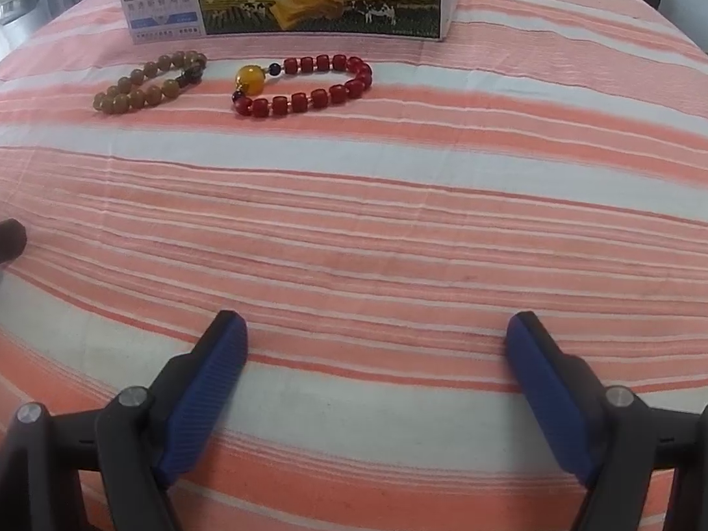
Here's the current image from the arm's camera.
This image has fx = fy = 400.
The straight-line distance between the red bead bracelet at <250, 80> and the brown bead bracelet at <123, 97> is 0.09 m.
